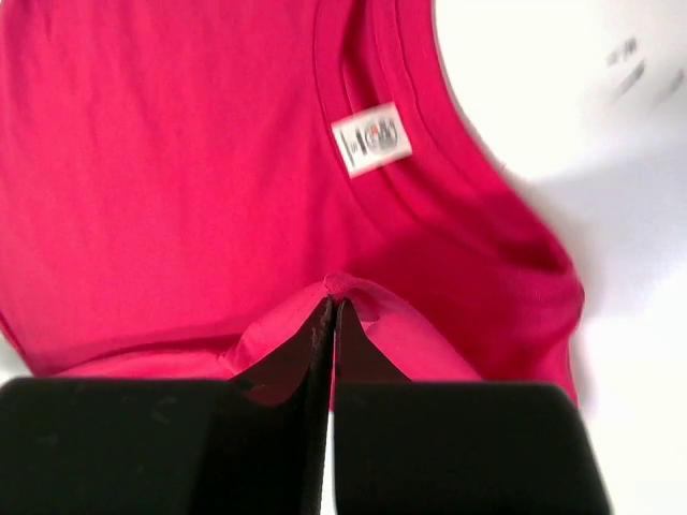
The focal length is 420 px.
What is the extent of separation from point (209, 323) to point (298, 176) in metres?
0.15

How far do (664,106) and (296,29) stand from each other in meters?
0.17

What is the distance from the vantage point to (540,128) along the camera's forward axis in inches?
7.27

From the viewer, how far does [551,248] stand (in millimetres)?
198

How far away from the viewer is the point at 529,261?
0.20m

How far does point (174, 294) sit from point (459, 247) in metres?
0.23

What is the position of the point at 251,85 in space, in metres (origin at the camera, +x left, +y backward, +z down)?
(0.057, -0.237, -0.096)

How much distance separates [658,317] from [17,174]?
0.48 meters

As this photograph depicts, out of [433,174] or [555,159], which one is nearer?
[555,159]

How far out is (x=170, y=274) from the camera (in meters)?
0.32

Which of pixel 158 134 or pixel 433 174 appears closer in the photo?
pixel 433 174

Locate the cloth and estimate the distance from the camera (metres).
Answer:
(161, 161), 0.288 metres

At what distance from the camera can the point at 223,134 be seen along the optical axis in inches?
10.14

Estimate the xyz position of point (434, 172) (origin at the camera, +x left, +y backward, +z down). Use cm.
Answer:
(-4.0, -21.0, -4.1)

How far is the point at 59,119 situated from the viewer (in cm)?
31.9

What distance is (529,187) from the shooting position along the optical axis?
0.20 m

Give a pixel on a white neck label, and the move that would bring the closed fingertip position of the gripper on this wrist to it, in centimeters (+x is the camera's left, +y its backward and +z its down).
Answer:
(371, 138), offset (-1.6, -7.0, -7.9)

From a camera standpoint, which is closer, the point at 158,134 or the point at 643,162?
the point at 643,162

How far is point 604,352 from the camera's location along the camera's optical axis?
0.21 metres
